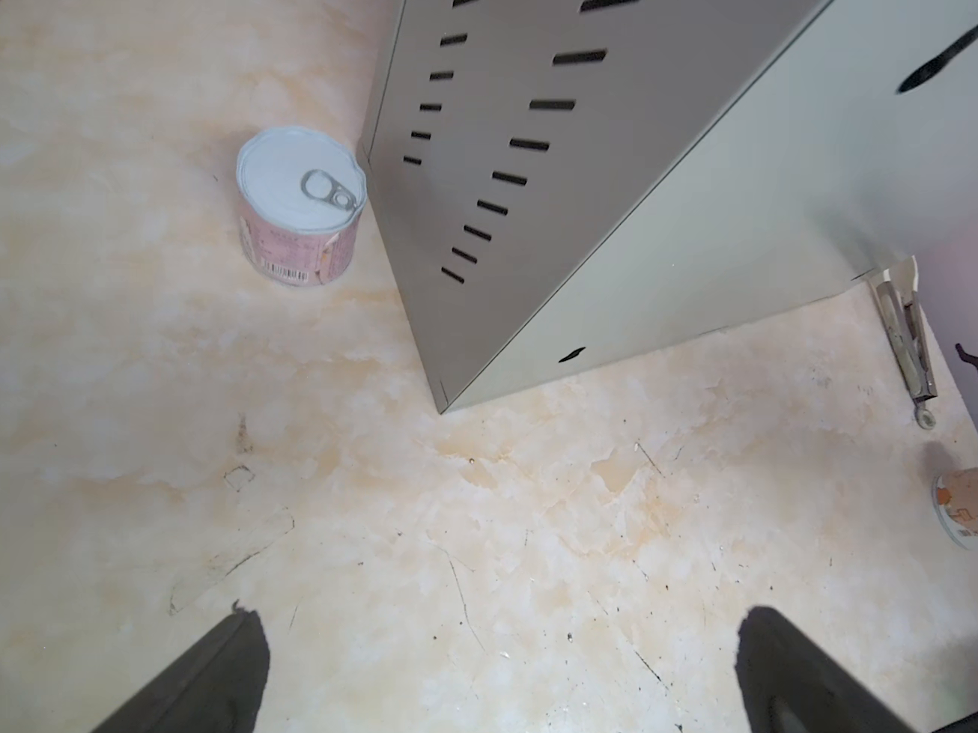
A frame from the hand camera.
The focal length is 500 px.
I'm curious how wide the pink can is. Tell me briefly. About 6.9 cm, judging by the image.
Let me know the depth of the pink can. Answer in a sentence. The camera is 30.7 cm from the pink can.
